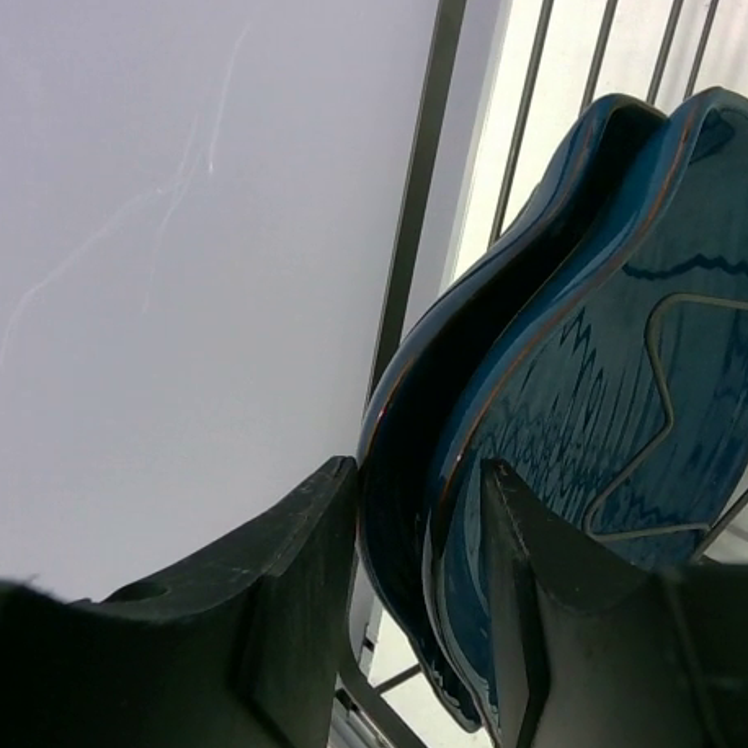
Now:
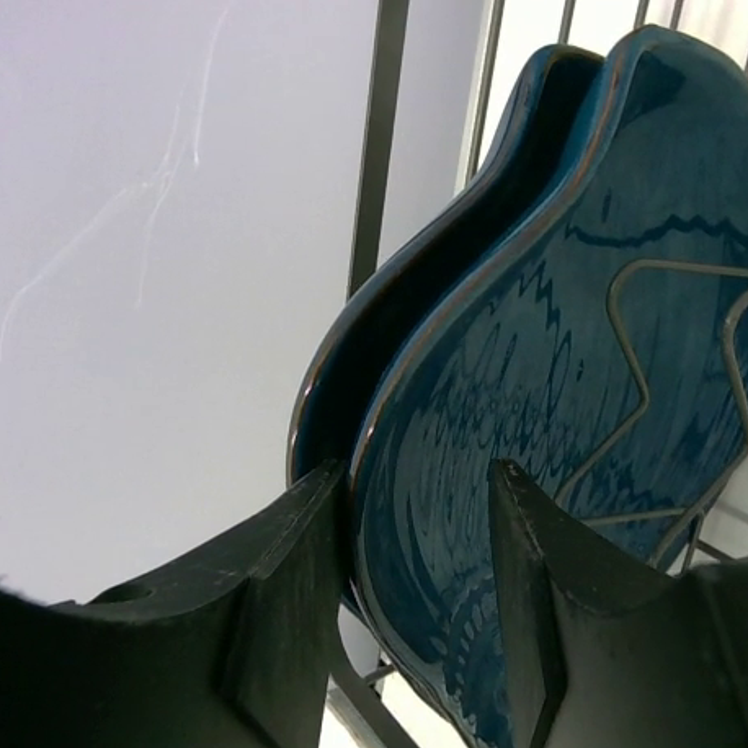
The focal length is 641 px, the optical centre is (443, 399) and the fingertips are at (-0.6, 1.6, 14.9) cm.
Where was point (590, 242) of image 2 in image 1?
[630, 274]
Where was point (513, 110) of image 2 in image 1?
[570, 151]
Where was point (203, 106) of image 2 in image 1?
[220, 117]
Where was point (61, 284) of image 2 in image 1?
[67, 289]
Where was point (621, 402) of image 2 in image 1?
[646, 425]
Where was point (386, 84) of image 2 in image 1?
[433, 114]
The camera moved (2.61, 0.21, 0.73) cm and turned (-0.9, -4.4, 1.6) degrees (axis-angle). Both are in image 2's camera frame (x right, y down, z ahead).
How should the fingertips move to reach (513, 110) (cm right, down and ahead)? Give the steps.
Match in image 1: (570, 151)
Lens distortion: small
With the camera's turn undone = (570, 151) rotated by (0.9, 4.4, -1.6) degrees = (616, 130)
Shift in x = 616 − 513 = 103 px
Pixels from centre = 616 − 443 = 173 px
Depth = (focal length × move right − pixels from centre × move ahead) / shift = (641 × 2.61 − 173 × 0.73) / 103 = (1673.01 − 126.29) / 103 = 1546.72 / 103 = 15.0 cm
Right of the camera = (x − centre x) × depth / focal length = (513 − 443) × 15.0 / 641 = 1.6 cm
Down from the camera = (y − centre y) × depth / focal length = (110 − 399) × 15.0 / 641 = -6.8 cm
From the fingertips = (right, down, depth) − fingertips = (1.6, -6.8, 15.0) − (-0.6, 1.6, 14.9) = (2.2, -8.4, 0.1) cm
Would closing now pinch that exact spot? no
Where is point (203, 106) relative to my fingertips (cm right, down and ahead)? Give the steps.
Match in image 1: (220, 117)
Lens distortion: small
With the camera's turn undone = (220, 117) rotated by (0.9, 4.4, -1.6) degrees = (265, 117)
Shift in x = 265 − 203 = 62 px
Pixels from centre = 265 − 443 = -178 px
Depth = (focal length × move right − pixels from centre × move ahead) / shift = (641 × 2.61 − (-178) × 0.73) / 62 = (1673.01 − (-129.94)) / 62 = 1802.95 / 62 = 29.1 cm
Right of the camera ≈ -11.0 cm
Down from the camera ≈ -13.4 cm
From the fingertips = (right, down, depth) − fingertips = (-11.0, -13.4, 29.1) − (-0.6, 1.6, 14.9) = (-10.4, -15.0, 14.2) cm
Would closing now pinch that exact spot? no
